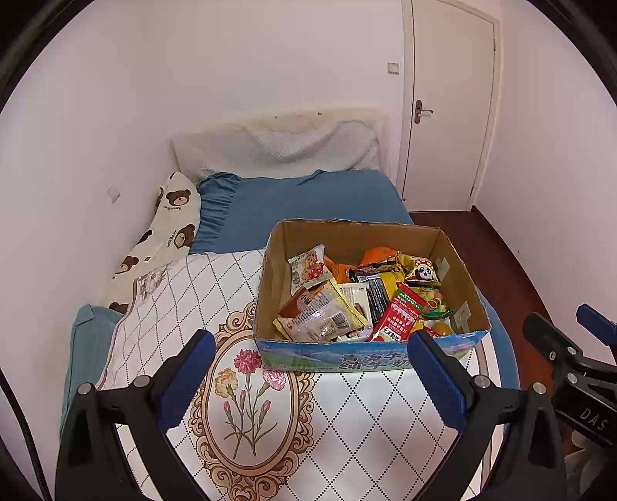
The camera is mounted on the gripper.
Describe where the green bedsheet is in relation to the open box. The bedsheet is blue rather than green, and it lies behind the open box.
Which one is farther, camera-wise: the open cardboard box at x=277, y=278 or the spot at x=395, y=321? The open cardboard box at x=277, y=278 is the more distant one.
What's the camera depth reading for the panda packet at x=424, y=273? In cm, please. 42 centimeters or so.
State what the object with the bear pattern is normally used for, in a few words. Resting your head on
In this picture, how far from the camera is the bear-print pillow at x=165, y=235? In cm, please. I'd estimate 109 centimeters.
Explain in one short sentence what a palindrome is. A palindrome is a word or phrase that reads the same forwards and backwards.
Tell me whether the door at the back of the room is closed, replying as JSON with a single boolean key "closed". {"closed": true}
